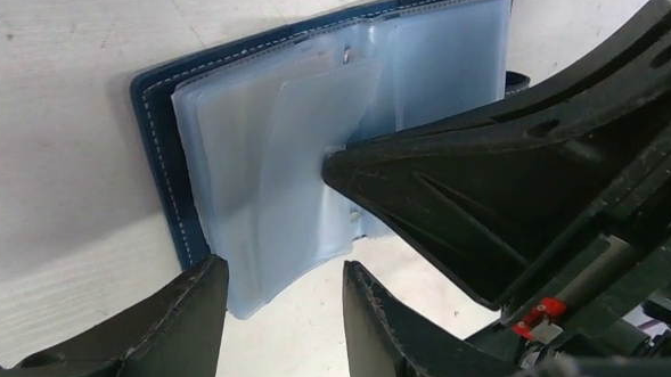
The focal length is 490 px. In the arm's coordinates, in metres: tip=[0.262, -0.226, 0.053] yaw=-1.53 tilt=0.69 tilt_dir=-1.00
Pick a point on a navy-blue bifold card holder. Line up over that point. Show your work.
Navy-blue bifold card holder: pixel (350, 75)
Going straight down, the gripper lands at: (233, 222)
Offset right in the picture ≈ 0.050 m
Offset up in the picture ≈ 0.042 m
Picture right, in the arm's axes = (cos(yaw), sin(yaw)) = (cos(-1.53), sin(-1.53)) = (0.041, -0.999)
Picture up, in the arm's axes = (-sin(yaw), cos(yaw)) = (0.999, 0.041)
Move = offset right × picture right + offset up × picture up = 0.050 × (0.041, -0.999) + 0.042 × (0.999, 0.041) = (0.044, -0.048) m
New position = tip + move = (0.262, -0.226) + (0.044, -0.048) = (0.306, -0.274) m
Length of the move = √(0.044² + (-0.048)²) = 0.065 m
Lined up before the move (within 0.02 m)? 0.065 ≥ 0.02, so no
